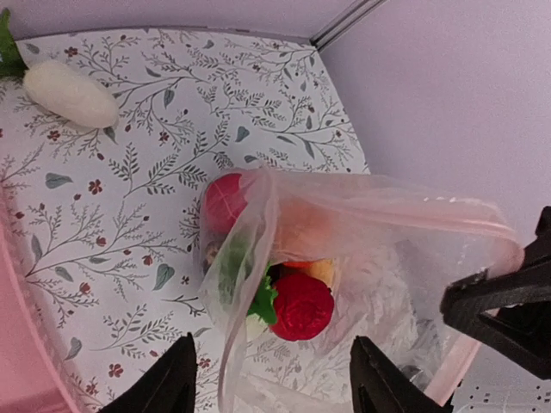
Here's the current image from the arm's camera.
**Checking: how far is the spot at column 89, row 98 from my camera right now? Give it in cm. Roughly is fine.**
26 cm

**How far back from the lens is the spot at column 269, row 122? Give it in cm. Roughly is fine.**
45 cm

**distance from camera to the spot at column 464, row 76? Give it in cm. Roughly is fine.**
43 cm

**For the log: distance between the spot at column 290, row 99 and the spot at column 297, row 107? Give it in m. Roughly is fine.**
0.02 m

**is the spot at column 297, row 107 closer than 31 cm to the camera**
No

